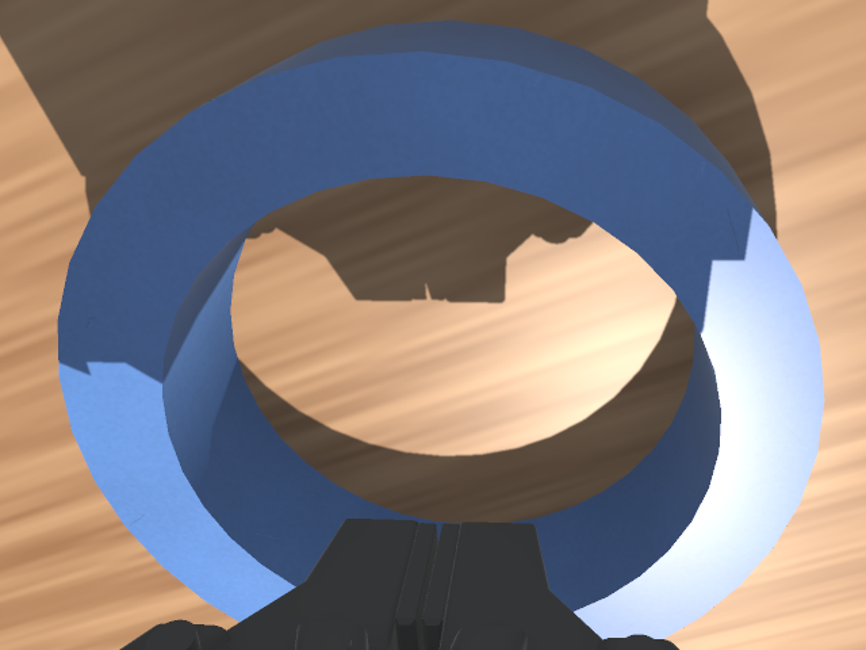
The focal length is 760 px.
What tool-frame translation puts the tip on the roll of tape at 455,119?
right 0.1 inches, up 2.1 inches, forward 0.5 inches

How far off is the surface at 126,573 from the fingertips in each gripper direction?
left 2.8 inches, down 1.7 inches, forward 1.5 inches

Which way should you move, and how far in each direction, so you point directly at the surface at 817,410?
right 1.9 inches, up 0.6 inches

